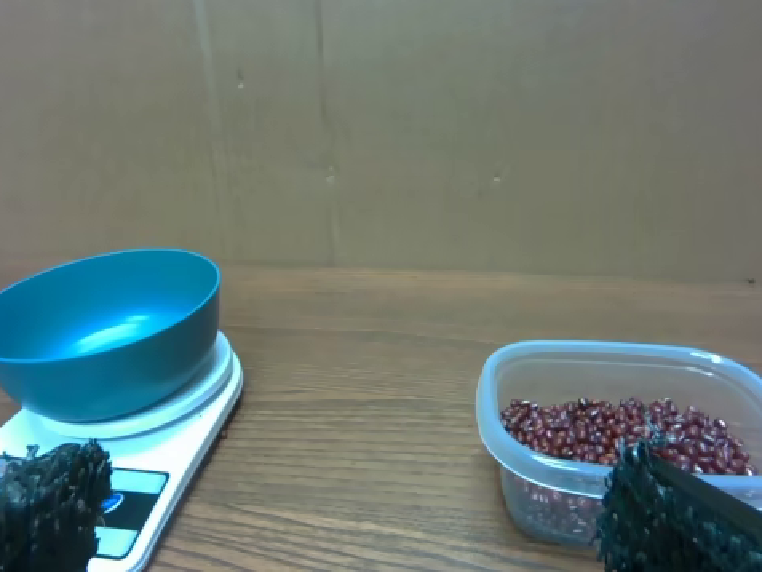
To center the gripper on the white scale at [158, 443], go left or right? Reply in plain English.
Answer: Relative to my fingers, the white scale at [158, 443] is on my left.
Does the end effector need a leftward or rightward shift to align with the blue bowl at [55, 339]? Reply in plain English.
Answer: To bring the tool in line with the blue bowl at [55, 339], nudge it left.
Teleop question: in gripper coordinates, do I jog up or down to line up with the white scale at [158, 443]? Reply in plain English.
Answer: For pointing at the white scale at [158, 443], the required vertical shift in the end effector's frame is down.
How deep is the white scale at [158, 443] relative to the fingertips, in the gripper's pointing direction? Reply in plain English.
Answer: Moving straight along its axis, the tool tip reaches the level of the white scale at [158, 443] after 19.4 centimeters.
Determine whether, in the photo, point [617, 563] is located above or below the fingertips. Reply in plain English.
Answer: In the photo, point [617, 563] is below the fingertips.
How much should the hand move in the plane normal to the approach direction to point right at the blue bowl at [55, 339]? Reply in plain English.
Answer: The in-plane displacement from the gripper axis to the blue bowl at [55, 339] amounts to 24.6 centimeters left and 14.1 centimeters down.
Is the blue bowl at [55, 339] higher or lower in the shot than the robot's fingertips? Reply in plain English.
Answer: The blue bowl at [55, 339] is higher in the shot.
